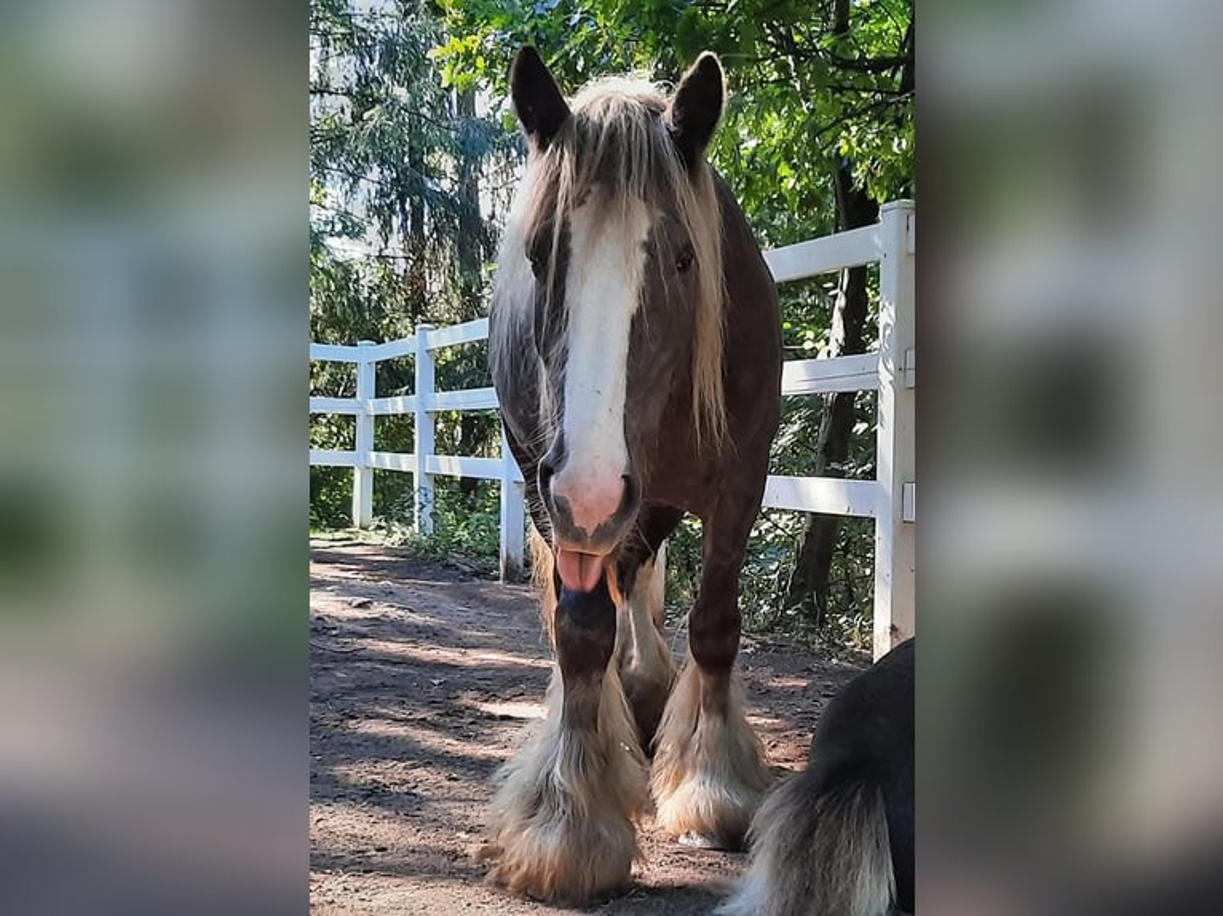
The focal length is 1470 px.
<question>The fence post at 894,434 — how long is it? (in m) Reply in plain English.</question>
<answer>From one end to the other, the fence post at 894,434 is roughly 1.33 meters.</answer>
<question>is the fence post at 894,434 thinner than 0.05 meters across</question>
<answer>No.</answer>
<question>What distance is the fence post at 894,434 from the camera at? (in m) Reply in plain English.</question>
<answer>The camera sees the fence post at 894,434 at a depth of 4.34 meters.</answer>
